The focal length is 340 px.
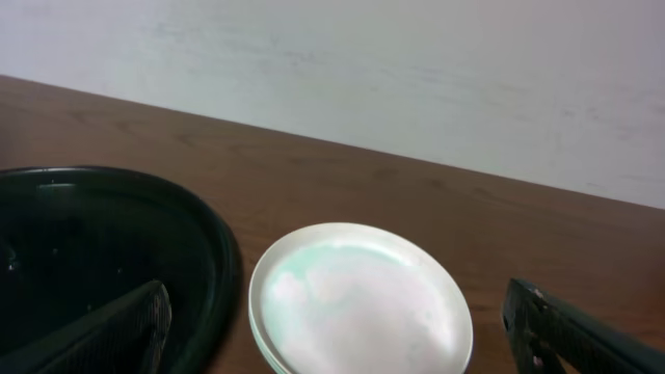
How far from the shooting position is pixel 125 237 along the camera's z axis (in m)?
0.334

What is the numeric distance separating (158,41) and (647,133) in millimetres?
835

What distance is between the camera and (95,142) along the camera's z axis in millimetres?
501

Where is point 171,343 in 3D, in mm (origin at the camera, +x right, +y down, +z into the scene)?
(-116, 117, 247)

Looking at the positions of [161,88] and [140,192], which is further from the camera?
[161,88]

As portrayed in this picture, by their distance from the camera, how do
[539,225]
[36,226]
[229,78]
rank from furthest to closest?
[229,78], [539,225], [36,226]

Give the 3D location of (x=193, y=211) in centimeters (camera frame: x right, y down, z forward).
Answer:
(-15.3, 2.9, 37.9)

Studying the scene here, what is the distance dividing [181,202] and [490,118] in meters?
0.495

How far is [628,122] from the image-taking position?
1.745 feet

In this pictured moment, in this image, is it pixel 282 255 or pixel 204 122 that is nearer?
pixel 282 255

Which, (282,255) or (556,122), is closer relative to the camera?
(282,255)

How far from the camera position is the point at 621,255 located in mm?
447

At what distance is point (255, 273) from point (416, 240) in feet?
0.684

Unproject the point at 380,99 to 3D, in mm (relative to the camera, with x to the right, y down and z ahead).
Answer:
(88, -149, 581)

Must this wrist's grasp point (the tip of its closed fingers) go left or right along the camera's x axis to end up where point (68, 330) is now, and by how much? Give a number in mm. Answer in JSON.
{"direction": "left", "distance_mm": 52}

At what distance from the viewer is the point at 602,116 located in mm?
535

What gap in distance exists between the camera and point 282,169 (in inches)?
20.28

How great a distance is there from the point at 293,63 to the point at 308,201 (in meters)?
0.262

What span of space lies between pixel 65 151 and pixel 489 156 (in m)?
0.668

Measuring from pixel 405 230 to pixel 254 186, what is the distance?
21.0 cm

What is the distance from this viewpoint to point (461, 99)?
558 mm

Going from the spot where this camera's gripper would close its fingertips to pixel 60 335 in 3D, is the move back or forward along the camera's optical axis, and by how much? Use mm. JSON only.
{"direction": "back", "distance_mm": 30}

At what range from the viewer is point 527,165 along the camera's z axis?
0.594 metres

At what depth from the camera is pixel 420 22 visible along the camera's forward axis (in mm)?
513

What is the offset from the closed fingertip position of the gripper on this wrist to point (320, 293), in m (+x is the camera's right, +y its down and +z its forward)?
(-0.008, 0.063, 0.212)

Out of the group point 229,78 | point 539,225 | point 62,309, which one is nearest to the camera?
point 62,309

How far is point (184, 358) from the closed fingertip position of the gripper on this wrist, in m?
0.195
